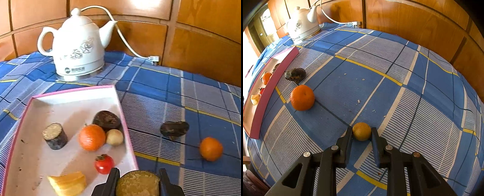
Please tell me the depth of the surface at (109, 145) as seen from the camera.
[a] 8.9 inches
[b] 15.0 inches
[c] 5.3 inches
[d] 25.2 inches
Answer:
[a] 8.9 inches
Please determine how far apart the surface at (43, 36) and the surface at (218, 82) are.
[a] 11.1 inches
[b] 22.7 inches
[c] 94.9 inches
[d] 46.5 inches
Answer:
[b] 22.7 inches
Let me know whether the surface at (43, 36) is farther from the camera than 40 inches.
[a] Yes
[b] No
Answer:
[b] No
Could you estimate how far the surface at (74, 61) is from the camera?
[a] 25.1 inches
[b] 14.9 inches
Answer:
[b] 14.9 inches
